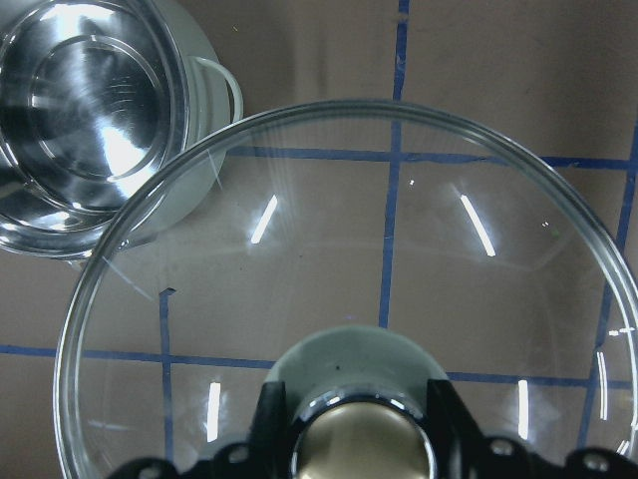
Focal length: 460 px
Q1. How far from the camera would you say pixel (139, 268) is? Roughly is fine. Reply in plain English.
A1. Pixel (139, 268) lies at roughly 44cm from the camera.

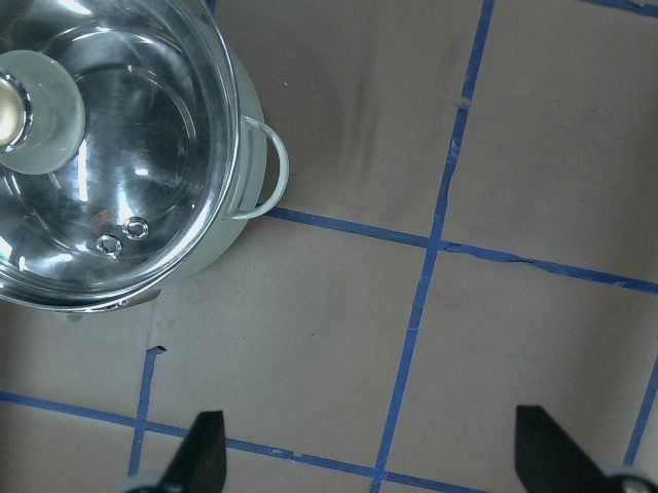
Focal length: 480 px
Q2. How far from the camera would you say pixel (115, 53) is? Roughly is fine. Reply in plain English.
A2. Pixel (115, 53) lies at roughly 39cm from the camera.

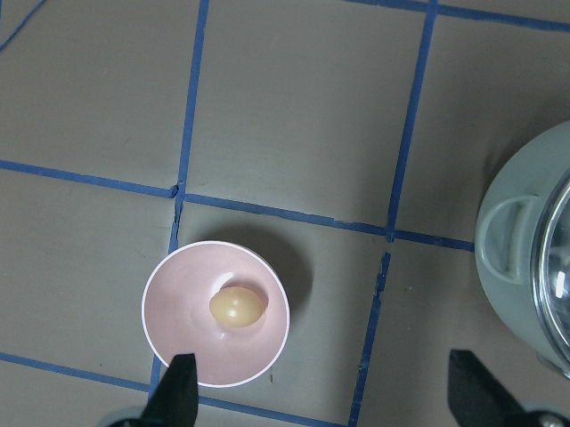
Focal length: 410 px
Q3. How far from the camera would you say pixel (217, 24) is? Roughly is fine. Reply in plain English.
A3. Pixel (217, 24) lies at roughly 44cm from the camera.

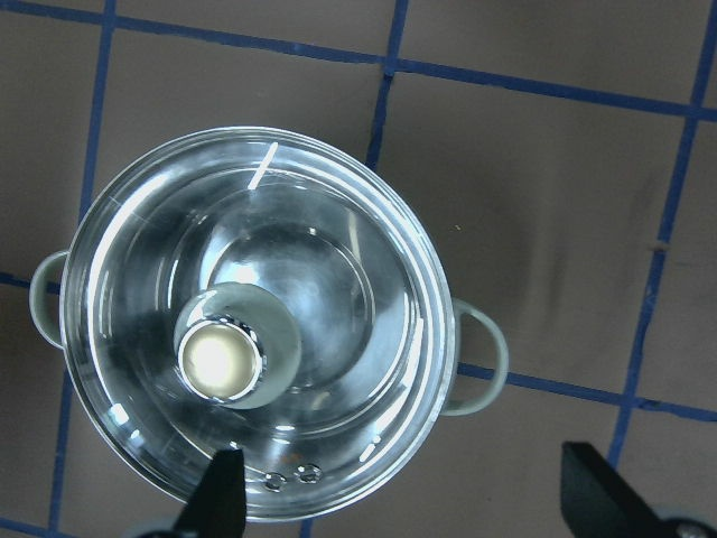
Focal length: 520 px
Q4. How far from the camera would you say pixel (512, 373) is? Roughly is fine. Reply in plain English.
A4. Pixel (512, 373) lies at roughly 43cm from the camera.

